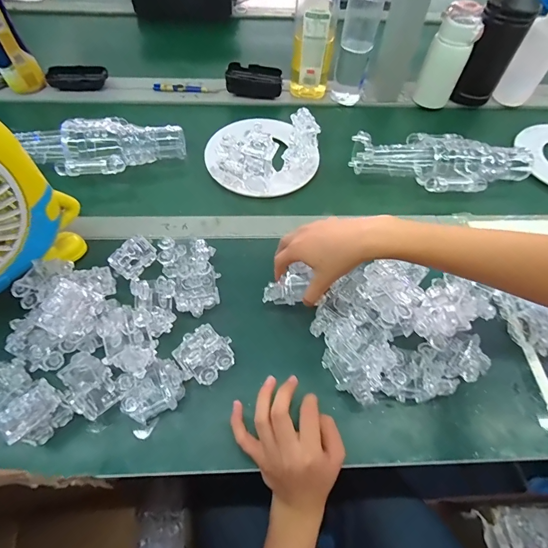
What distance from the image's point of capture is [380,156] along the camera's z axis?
56.2 centimetres

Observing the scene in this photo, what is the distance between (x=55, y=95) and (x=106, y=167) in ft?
0.942

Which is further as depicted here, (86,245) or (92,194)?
(92,194)

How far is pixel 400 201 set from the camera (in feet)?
2.071

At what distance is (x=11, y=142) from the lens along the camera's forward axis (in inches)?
14.07

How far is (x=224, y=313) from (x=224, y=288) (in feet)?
0.109

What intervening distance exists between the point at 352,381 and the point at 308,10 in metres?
0.593

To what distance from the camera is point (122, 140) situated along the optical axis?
54.6cm

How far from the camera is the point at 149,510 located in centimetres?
52.1

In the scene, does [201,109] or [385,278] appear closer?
[385,278]

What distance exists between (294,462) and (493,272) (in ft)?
0.783

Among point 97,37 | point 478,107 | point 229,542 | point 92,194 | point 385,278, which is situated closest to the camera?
point 385,278

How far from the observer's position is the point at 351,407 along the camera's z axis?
1.304ft

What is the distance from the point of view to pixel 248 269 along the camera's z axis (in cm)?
47.5

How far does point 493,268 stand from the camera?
29.5 cm

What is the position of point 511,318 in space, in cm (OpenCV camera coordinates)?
(30.5, 5.7, 44.8)

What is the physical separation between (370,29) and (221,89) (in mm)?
294

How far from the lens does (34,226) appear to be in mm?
405

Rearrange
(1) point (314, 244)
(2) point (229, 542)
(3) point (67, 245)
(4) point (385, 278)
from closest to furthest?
1. (1) point (314, 244)
2. (4) point (385, 278)
3. (3) point (67, 245)
4. (2) point (229, 542)

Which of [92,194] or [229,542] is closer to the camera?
[229,542]

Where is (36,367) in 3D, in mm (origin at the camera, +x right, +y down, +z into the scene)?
(-260, 103, 382)

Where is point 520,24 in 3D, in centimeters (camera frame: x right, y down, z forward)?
(42.2, -42.7, 59.7)

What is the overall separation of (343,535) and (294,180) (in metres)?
0.544
